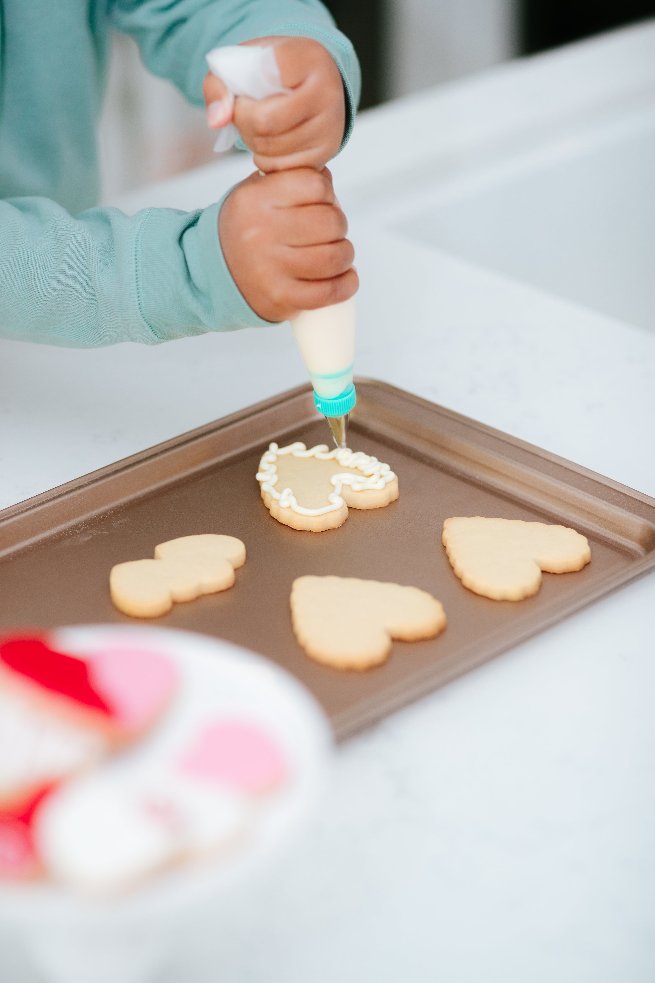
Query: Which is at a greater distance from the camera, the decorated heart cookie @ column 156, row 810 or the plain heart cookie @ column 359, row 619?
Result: plain heart cookie
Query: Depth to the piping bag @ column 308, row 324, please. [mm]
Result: 756
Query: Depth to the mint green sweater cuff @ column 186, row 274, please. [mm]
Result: 781
